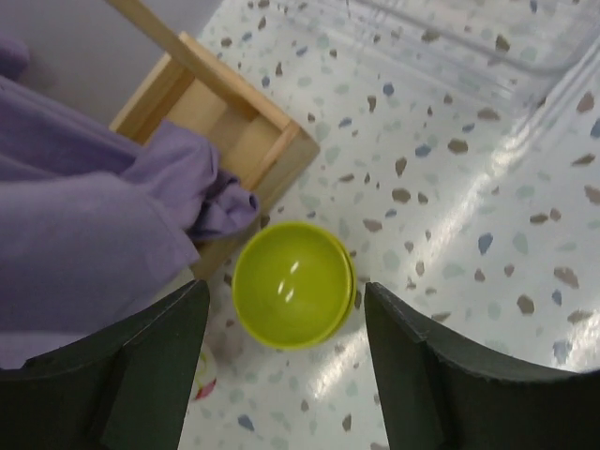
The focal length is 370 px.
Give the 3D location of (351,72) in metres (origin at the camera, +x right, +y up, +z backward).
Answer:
(0.051, 0.177, -0.414)

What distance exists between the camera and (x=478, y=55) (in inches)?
14.26

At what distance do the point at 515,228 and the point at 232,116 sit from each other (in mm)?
340

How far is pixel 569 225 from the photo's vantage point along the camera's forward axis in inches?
12.01

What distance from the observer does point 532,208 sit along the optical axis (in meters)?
0.32

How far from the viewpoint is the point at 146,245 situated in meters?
0.21

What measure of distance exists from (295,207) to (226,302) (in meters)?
0.13

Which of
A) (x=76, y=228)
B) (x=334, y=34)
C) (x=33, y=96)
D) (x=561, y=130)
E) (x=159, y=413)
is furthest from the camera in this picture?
(x=334, y=34)

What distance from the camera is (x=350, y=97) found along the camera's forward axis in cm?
40.8

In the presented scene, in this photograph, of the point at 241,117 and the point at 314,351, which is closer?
the point at 314,351

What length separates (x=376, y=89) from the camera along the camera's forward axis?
0.40 metres

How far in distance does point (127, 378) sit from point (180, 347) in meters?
0.03

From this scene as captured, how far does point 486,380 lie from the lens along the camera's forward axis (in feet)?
0.18

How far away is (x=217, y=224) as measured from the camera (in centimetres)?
35.4

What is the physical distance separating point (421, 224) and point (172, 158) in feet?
0.83

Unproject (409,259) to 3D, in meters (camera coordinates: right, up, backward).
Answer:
(0.099, -0.030, -0.350)

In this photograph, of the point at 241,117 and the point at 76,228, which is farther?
the point at 241,117

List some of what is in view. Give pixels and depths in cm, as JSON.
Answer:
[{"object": "green bowl", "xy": [292, 285], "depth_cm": 37.1}]
